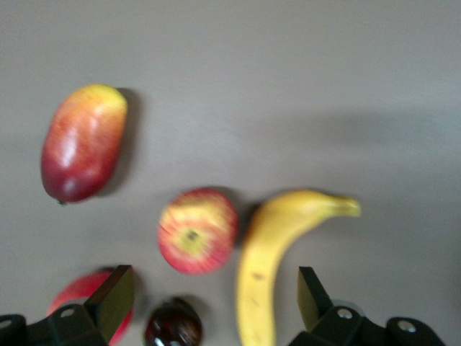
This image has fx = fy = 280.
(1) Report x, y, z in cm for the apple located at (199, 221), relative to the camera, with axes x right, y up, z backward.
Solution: (-2.8, -3.8, -23.2)
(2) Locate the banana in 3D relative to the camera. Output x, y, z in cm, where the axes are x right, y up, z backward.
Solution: (5.0, -3.5, -24.8)
